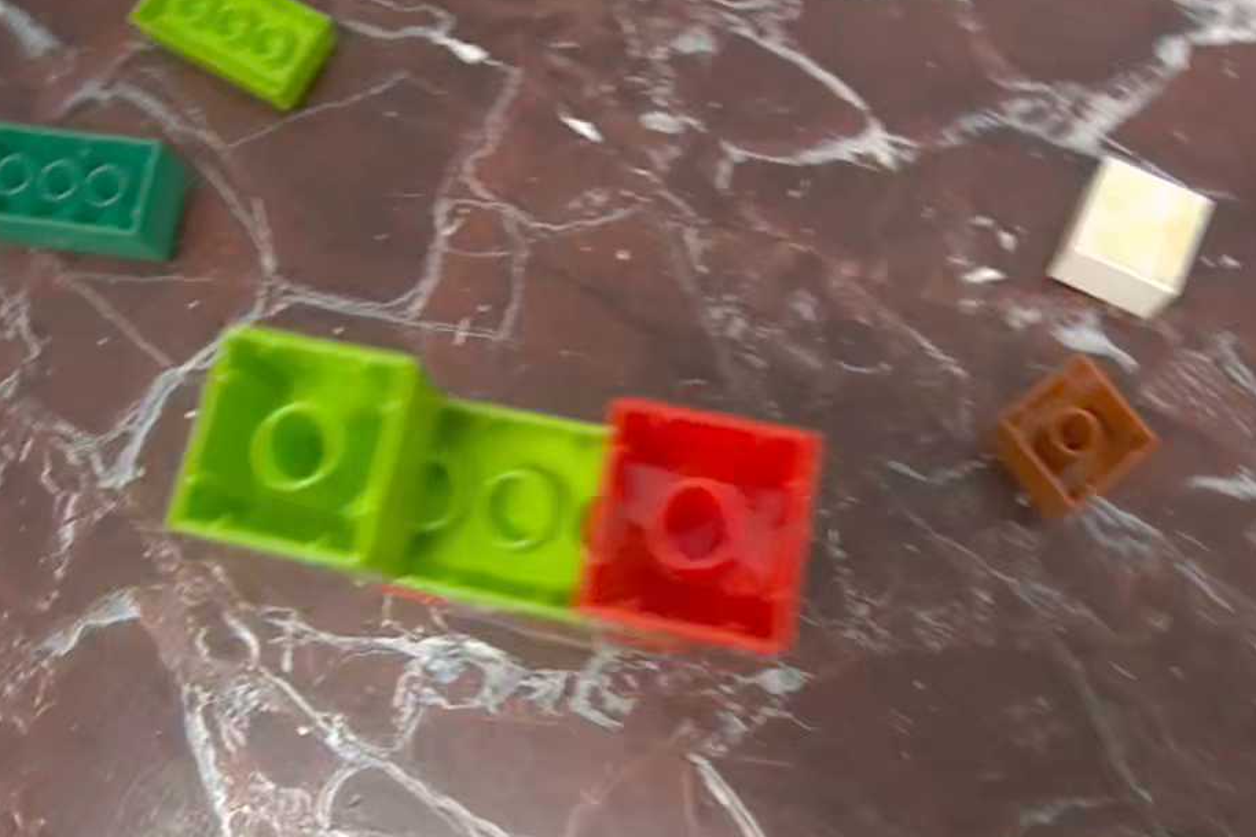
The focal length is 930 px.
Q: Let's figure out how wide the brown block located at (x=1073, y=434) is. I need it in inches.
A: 1.5 in
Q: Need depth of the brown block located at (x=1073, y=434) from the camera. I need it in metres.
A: 0.272 m
